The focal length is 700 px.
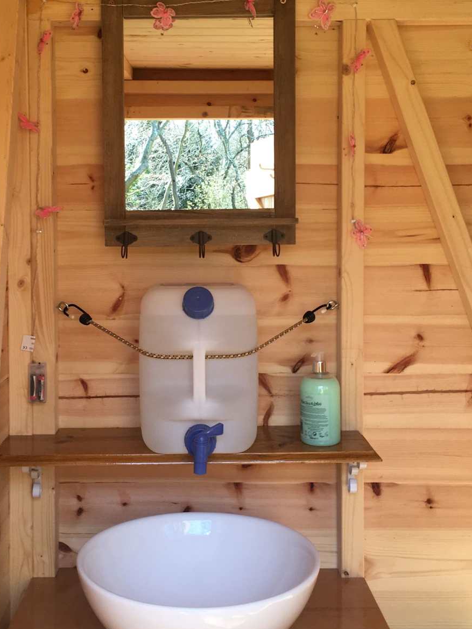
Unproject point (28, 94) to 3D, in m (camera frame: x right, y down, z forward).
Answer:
(-0.44, -0.47, 1.45)

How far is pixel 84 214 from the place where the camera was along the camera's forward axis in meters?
1.50

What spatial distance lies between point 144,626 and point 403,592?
0.75 m

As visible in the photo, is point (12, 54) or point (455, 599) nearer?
point (12, 54)

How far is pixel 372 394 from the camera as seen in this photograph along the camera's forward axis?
157cm

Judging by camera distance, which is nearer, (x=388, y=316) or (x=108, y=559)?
(x=108, y=559)

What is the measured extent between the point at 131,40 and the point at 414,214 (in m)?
0.71

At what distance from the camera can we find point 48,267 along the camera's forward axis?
4.85 ft

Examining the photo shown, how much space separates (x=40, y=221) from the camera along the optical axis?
1.48 metres

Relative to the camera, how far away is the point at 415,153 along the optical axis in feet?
4.94

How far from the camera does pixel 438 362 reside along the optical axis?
157 cm

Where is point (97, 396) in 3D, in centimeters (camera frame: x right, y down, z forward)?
(-30, 18, 153)

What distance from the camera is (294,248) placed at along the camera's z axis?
153 centimetres

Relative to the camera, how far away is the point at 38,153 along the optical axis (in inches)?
57.5

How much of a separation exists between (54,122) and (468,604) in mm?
1392

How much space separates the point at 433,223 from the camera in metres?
1.55

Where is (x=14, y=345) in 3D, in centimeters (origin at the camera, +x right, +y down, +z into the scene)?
(-47, 7, 147)

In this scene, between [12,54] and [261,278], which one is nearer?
[12,54]

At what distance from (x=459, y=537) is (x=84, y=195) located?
111 cm

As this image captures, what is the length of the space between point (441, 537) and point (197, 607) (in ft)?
2.24

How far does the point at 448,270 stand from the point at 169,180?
635 millimetres
